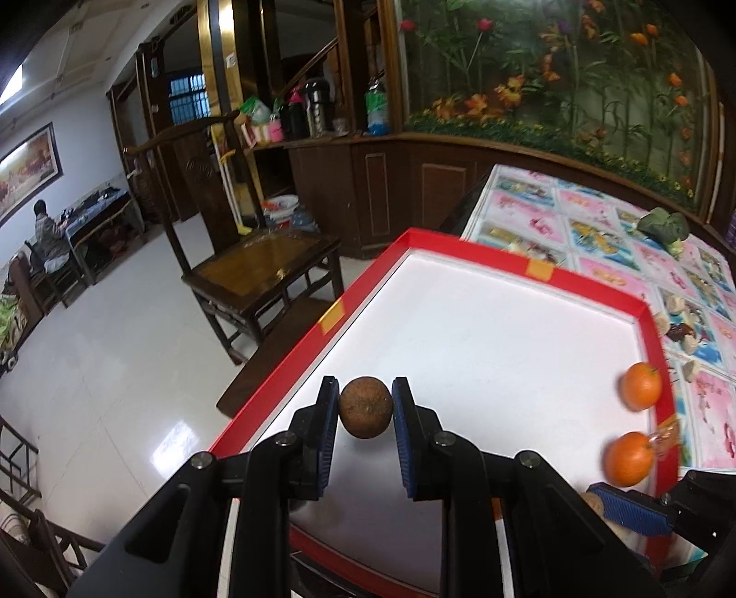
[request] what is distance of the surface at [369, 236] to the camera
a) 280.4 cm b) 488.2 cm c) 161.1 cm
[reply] c) 161.1 cm
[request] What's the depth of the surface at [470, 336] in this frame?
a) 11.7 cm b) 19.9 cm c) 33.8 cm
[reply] b) 19.9 cm
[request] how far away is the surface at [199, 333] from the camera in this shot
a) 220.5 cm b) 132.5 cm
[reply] b) 132.5 cm
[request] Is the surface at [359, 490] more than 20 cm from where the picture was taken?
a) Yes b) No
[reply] b) No
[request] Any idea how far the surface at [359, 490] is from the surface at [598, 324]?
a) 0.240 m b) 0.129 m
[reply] a) 0.240 m
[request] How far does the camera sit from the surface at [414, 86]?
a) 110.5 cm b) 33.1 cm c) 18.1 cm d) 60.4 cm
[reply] a) 110.5 cm
